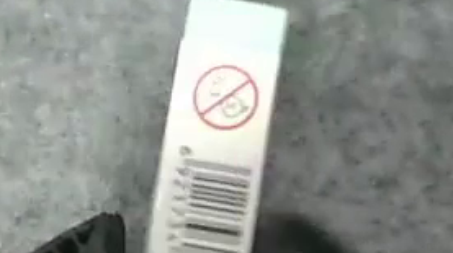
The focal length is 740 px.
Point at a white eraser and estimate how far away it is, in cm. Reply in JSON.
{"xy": [219, 152], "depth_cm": 10.9}
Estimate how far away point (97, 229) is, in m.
0.114
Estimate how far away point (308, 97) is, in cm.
12.3
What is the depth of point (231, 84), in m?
0.109
